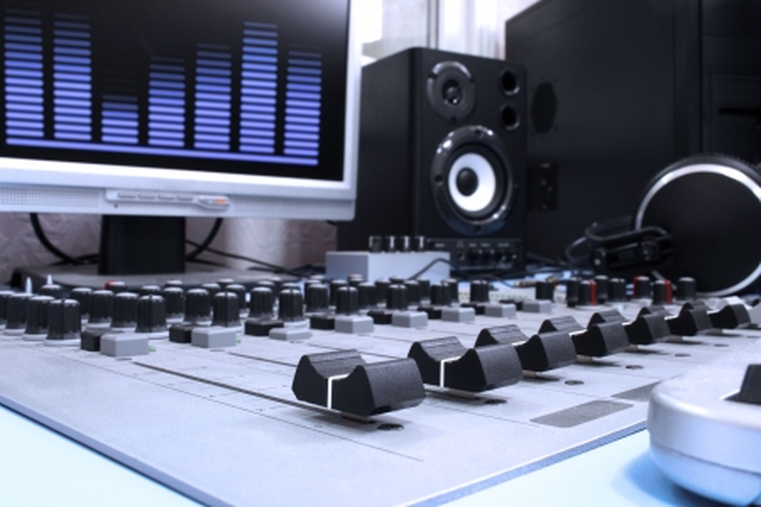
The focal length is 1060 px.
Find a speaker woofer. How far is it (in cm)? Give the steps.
Pixel: (472, 181)
Opposite edges: (467, 127), (479, 234)
Apparent span = √((479 − 467)² + (234 − 127)²) = 108 px
True span ≈ 11.8 cm
Depth = focal length × true span / apparent span = 1060 × 11.8 / 108 = 115.8 cm
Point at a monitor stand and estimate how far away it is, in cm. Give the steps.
Pixel: (139, 259)
Opposite edges: (14, 272), (291, 276)
Apparent span = √((291 − 14)² + (276 − 272)²) = 277 px
True span ≈ 25.1 cm
Depth = focal length × true span / apparent span = 1060 × 25.1 / 277 = 96.1 cm
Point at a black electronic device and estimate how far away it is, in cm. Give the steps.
Pixel: (443, 156)
Opposite edges: (430, 49), (460, 267)
Apparent span = √((460 − 430)² + (267 − 49)²) = 220 px
True span ≈ 24.0 cm
Depth = focal length × true span / apparent span = 1060 × 24.0 / 220 = 115.6 cm
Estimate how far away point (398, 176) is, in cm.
114.3
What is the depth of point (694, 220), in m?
0.957
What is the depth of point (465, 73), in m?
1.165
